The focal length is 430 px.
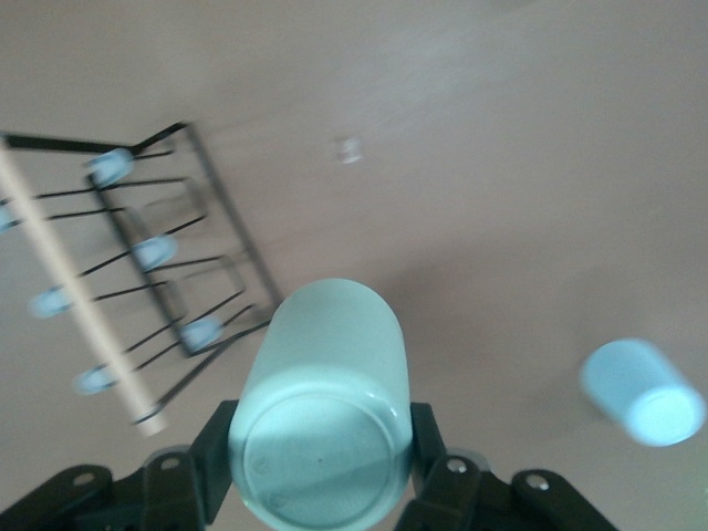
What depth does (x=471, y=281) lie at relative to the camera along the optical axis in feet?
1.428

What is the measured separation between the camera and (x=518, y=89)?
15.38 inches

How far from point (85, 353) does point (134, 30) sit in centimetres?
36.6

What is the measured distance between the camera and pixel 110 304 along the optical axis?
49.2cm

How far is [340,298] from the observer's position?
180 mm

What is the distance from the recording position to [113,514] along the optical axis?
102 mm

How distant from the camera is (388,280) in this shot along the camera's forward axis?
0.446m

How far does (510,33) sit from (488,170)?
0.398ft

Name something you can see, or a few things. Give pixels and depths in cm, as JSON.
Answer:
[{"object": "light blue cup", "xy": [643, 392], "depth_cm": 35.5}, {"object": "holder", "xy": [145, 266], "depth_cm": 32.6}]

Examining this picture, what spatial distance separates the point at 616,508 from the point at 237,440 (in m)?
0.520

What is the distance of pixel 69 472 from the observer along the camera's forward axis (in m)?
0.107

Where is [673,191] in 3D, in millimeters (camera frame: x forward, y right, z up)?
(393, 294, 70)

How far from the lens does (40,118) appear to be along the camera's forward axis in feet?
1.482

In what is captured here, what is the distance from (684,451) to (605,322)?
0.556ft

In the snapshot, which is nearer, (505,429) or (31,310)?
(505,429)

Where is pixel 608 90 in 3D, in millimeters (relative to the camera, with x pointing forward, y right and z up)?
(381, 227, 159)

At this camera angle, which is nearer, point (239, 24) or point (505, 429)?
point (239, 24)

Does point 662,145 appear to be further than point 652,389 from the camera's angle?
Yes
